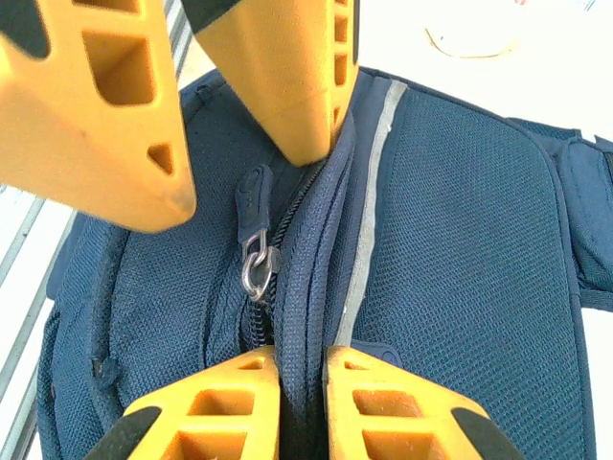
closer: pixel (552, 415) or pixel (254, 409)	pixel (254, 409)
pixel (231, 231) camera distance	4.7in
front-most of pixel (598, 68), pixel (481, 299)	pixel (481, 299)
